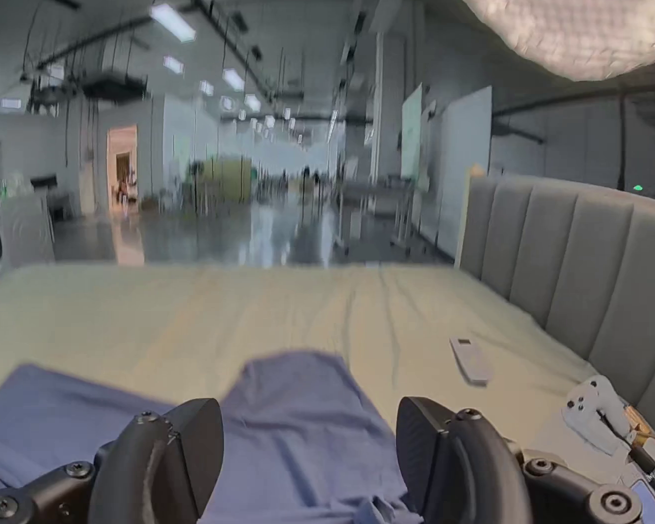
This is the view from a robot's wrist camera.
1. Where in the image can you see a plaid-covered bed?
I can't find the plaid-covered bed in this picture.
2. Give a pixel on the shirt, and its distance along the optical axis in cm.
(298, 492), 24 centimeters
